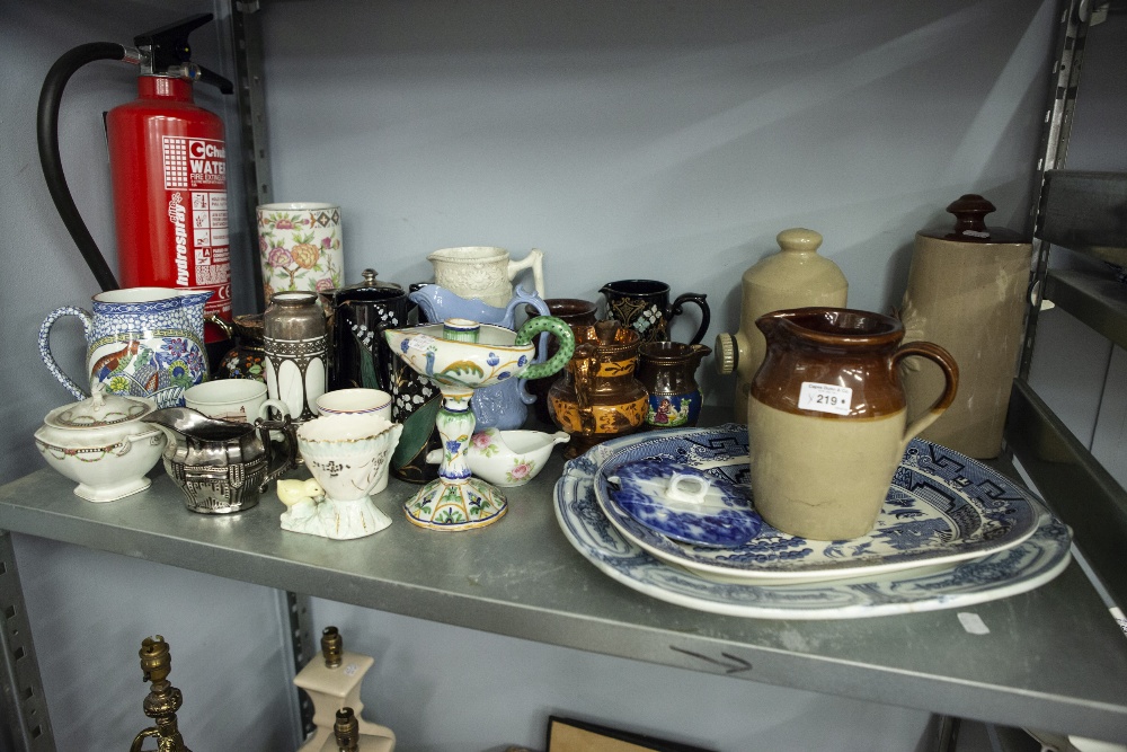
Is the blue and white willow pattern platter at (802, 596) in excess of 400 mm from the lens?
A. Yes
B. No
A

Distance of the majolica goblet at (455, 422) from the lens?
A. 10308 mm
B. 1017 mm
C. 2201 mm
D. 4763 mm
B

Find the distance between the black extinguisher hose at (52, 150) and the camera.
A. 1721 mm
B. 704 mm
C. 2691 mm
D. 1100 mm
D

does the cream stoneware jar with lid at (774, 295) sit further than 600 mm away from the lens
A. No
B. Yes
B

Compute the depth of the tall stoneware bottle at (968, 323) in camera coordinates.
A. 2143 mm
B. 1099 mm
B

